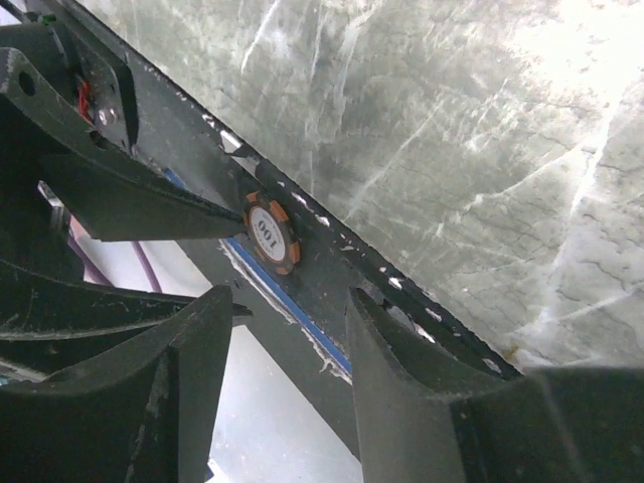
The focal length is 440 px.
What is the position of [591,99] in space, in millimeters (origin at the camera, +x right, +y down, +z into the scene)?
(52, -27, 85)

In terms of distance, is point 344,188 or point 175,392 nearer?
point 175,392

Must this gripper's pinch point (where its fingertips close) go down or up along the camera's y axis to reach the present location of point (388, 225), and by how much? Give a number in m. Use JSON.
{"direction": "up", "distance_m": 0.023}

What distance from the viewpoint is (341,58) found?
0.129 m

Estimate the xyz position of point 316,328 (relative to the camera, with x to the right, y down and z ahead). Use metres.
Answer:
(-0.003, 0.040, 0.202)

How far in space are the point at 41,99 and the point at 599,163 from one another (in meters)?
0.164

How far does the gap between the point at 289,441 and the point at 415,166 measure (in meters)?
0.230

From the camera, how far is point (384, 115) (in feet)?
0.412

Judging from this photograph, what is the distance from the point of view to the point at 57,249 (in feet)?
0.594

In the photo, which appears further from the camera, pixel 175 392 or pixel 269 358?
pixel 269 358

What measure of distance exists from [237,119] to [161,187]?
4.4 cm

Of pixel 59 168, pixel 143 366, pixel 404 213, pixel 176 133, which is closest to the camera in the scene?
pixel 143 366

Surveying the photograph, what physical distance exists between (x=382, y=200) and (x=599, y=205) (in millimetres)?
61

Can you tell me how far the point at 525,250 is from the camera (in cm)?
10.8

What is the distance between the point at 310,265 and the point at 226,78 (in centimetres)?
8.7

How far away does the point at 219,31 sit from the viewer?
17.2cm

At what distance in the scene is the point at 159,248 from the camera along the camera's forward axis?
0.345 m

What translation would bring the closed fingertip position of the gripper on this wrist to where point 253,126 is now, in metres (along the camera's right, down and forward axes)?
(-0.017, -0.066, 0.032)

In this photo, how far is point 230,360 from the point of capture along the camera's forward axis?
0.318 metres

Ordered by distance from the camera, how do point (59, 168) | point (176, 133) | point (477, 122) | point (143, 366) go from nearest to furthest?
point (143, 366) → point (477, 122) → point (59, 168) → point (176, 133)

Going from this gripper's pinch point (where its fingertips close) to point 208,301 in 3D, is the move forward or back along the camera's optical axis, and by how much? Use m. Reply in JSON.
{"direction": "back", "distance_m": 0.025}

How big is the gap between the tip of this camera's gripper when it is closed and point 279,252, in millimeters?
50

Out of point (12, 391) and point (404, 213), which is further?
point (404, 213)

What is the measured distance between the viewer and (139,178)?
0.570ft

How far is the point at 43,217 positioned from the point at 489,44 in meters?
0.168

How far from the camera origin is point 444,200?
122 millimetres

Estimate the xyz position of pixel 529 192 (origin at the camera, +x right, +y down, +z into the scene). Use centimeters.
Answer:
(4.8, -1.1, 10.2)
